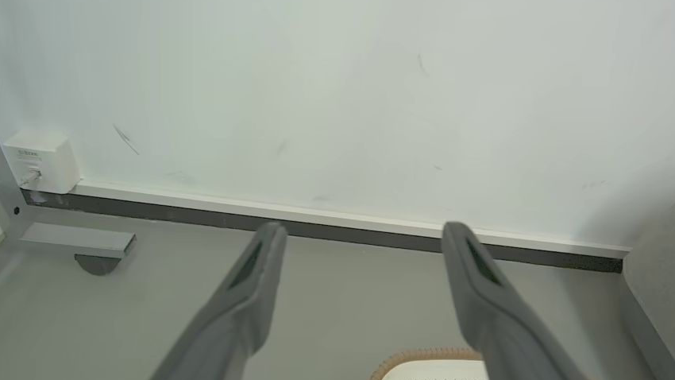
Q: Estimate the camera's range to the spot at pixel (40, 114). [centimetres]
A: In this image, the depth of the spot at pixel (40, 114) is roughly 66.7 cm.
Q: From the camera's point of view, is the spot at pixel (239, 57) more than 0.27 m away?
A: yes
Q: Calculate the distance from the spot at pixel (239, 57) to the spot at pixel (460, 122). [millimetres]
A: The vector from the spot at pixel (239, 57) to the spot at pixel (460, 122) has a length of 361 mm.
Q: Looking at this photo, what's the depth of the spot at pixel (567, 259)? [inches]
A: The range from the camera to the spot at pixel (567, 259) is 31.0 in.
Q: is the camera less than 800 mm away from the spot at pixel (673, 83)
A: yes
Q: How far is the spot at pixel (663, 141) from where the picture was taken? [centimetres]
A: From the viewpoint of this photo, the spot at pixel (663, 141) is 62.8 cm away.
